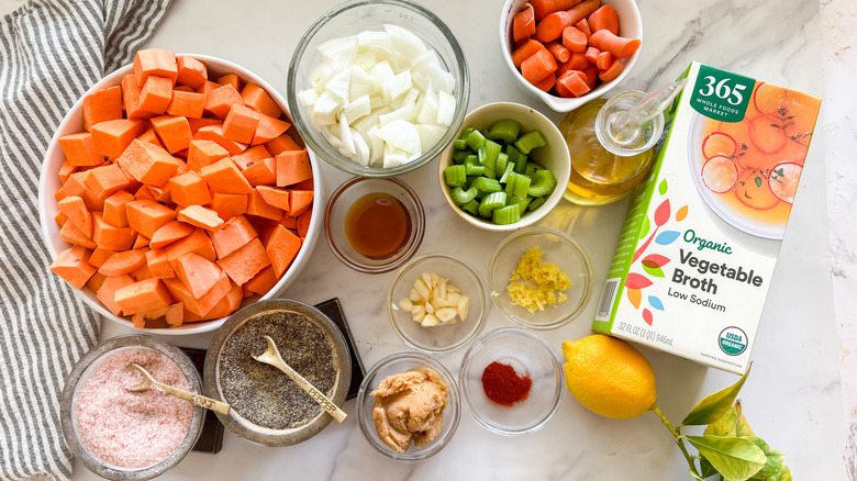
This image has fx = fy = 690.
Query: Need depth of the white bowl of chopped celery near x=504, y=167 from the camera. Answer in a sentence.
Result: Its depth is about 19.1 in.
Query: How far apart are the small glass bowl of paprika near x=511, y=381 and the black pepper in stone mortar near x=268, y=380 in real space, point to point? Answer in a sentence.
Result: It comes to 6.9 in.
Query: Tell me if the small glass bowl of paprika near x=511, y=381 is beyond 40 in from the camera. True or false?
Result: false
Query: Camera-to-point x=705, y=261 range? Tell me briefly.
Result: Depth: 17.7 in.
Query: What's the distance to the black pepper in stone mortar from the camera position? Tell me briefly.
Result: 19.0 in from the camera.
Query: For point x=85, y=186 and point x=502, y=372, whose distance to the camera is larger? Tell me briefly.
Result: Farther: point x=502, y=372
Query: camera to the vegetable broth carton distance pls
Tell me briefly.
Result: Close to 17.7 in.
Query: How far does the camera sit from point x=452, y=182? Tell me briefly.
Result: 18.8 in from the camera.
